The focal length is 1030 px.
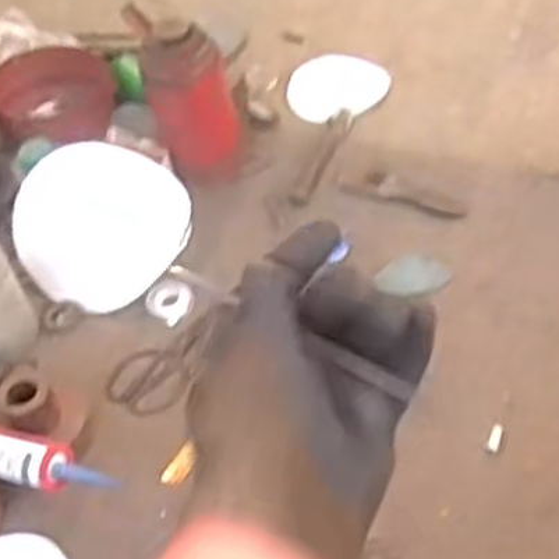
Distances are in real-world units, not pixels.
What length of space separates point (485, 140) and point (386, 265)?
29.9 centimetres

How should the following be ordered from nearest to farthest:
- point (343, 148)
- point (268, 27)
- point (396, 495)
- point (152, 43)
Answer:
point (396, 495) → point (152, 43) → point (343, 148) → point (268, 27)

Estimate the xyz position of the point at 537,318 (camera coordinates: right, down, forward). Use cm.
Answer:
(33.8, 5.1, 132.0)

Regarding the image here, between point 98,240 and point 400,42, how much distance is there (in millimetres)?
671

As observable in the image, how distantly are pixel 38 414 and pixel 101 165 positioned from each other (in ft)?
1.284

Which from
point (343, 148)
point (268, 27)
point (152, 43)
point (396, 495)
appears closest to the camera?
point (396, 495)

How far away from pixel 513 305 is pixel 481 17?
2.286ft

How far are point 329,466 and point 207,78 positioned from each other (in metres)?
1.126

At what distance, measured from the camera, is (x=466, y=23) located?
5.935 ft

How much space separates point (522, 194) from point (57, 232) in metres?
0.670

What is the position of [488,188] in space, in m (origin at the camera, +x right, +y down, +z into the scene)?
(0.310, -0.135, 1.500)

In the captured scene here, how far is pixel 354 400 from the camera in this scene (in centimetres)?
48.7

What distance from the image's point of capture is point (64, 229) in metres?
1.494

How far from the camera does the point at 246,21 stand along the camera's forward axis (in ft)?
6.373

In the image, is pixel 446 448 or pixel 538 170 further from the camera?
pixel 538 170

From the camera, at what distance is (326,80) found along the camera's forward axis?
1.728m

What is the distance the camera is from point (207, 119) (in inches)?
59.69

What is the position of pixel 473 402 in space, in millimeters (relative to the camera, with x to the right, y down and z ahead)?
(238, 151, 1243)

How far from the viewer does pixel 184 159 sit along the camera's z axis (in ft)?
5.027

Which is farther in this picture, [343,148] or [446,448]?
[343,148]

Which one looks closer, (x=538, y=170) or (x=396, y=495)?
(x=396, y=495)

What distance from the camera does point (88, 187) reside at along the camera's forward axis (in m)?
1.487

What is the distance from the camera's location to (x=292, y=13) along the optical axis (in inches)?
76.51
